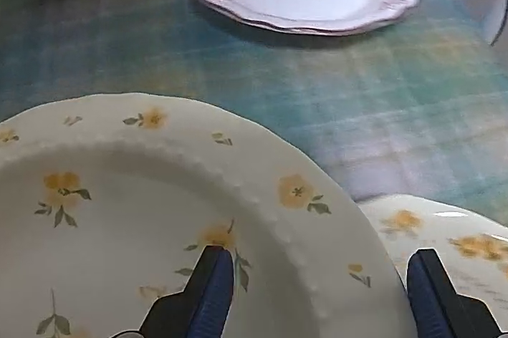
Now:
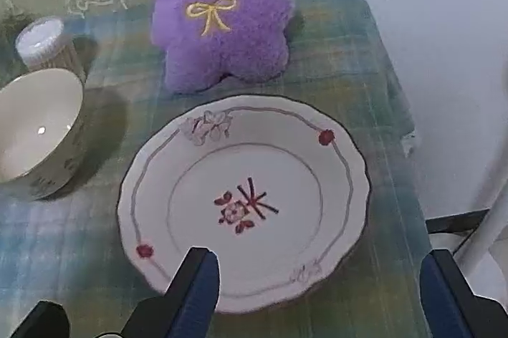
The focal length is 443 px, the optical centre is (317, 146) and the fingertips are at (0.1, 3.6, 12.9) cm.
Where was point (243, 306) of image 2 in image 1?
[334, 27]
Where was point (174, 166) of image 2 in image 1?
out of view
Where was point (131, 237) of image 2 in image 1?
out of view
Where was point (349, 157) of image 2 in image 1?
out of view
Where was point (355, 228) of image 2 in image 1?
out of view
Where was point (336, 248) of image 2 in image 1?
out of view
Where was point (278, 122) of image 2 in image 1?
out of view
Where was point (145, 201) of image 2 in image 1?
out of view
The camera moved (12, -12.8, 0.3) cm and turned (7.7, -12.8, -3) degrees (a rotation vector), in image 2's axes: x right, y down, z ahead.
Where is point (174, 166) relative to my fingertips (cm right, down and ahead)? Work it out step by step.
Same point in image 1: out of view, so can't triangulate
Depth ≈ 33.1 cm
Right of the camera ≈ -11.1 cm
Down from the camera ≈ 1.6 cm
Offset = (right, down, depth) − fingertips = (-11.1, 1.6, 33.1) − (0.1, 3.6, 12.9) = (-11.2, -2.0, 20.2) cm
Would the fingertips close on that exact spot? no
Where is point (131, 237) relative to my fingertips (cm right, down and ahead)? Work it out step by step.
Same point in image 1: out of view, so can't triangulate
Depth ≈ 27.7 cm
Right of the camera ≈ -12.7 cm
Down from the camera ≈ 6.2 cm
Offset = (right, down, depth) − fingertips = (-12.7, 6.2, 27.7) − (0.1, 3.6, 12.9) = (-12.8, 2.6, 14.8) cm
Would the fingertips close on that exact spot? no
